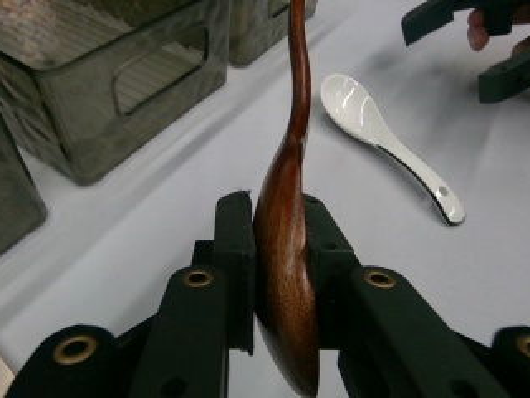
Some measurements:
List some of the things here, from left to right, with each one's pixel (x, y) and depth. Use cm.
- transparent gray plastic bin: [255, 25], 29.3 cm
- white ceramic spoon: [346, 101], 26.7 cm

